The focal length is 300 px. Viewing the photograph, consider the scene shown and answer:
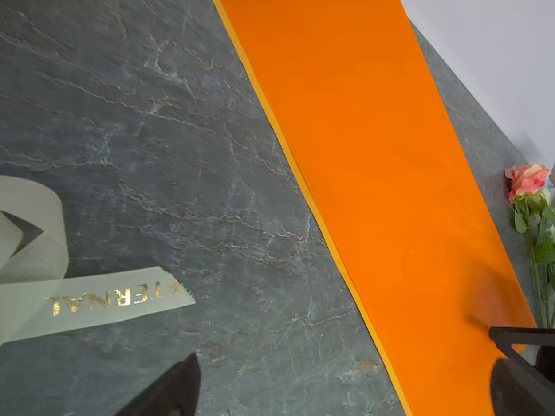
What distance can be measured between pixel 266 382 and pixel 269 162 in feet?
0.509

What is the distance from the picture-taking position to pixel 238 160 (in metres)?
0.242

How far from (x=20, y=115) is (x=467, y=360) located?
0.441 m

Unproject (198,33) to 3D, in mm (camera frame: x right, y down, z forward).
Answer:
(-58, -128, 252)

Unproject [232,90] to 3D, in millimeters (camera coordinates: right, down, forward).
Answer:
(-33, -89, 254)

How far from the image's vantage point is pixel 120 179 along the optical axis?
0.668 feet

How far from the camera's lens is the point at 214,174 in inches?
9.09

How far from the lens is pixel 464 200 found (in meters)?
0.395

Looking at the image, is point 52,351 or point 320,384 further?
point 320,384

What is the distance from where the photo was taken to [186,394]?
0.096 meters

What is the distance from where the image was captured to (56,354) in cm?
17.2

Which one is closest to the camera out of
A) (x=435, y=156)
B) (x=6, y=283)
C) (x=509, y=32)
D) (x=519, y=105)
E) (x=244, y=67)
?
(x=6, y=283)

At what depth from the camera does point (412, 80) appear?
0.391m

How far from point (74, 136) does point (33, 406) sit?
0.424 feet

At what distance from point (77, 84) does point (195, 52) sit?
82 millimetres

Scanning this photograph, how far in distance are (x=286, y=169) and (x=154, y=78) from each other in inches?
4.38

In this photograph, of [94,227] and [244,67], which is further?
[244,67]

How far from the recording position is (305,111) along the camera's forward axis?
0.286 meters

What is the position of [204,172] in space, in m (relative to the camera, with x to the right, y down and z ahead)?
(-0.049, -0.024, 0.228)

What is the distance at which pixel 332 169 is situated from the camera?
0.286 m

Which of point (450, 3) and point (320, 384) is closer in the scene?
point (320, 384)

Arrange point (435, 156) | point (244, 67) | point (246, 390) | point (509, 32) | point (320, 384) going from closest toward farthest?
point (246, 390) < point (320, 384) < point (244, 67) < point (435, 156) < point (509, 32)

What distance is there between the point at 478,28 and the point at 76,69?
1.732 ft
